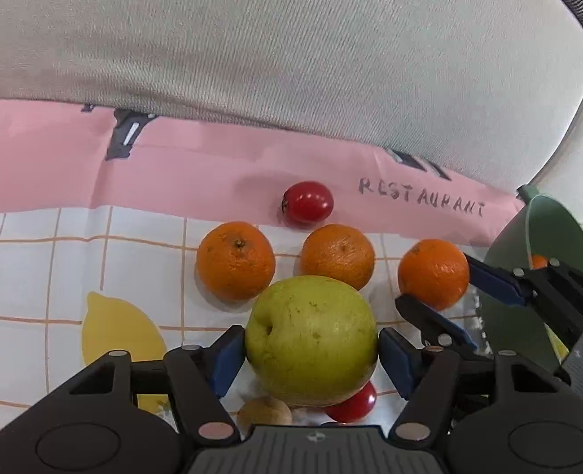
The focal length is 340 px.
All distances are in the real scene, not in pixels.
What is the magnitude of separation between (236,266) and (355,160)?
0.17 metres

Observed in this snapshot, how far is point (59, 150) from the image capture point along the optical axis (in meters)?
0.20

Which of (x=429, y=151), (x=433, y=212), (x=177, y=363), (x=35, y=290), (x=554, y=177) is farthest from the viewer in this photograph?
(x=554, y=177)

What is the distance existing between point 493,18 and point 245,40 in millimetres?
251

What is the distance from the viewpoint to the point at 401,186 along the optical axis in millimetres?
295

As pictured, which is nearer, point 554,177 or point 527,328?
point 527,328

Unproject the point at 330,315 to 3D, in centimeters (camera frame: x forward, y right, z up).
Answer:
(12.3, 1.5, -3.0)

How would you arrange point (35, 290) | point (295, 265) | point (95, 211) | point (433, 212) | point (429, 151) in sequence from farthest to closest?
point (429, 151), point (433, 212), point (295, 265), point (95, 211), point (35, 290)

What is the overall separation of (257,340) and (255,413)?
0.184 feet

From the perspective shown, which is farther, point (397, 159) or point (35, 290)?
point (397, 159)

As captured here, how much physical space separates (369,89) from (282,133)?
0.305 feet

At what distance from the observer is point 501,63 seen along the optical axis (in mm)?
278

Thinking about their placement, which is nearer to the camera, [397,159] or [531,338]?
[531,338]

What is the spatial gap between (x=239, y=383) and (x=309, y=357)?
0.08 m

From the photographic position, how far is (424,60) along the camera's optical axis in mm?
270

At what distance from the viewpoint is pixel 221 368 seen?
10.9 centimetres

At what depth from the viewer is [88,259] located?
168 millimetres

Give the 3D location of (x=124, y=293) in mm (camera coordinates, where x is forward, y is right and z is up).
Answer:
(169, -94, -30)

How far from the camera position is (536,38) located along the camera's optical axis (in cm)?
26.0

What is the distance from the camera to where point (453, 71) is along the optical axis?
280 mm

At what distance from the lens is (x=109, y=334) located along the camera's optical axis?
6.08 inches

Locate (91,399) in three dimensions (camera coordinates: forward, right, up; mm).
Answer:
(64, -49, -38)

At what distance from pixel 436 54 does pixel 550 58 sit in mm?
187
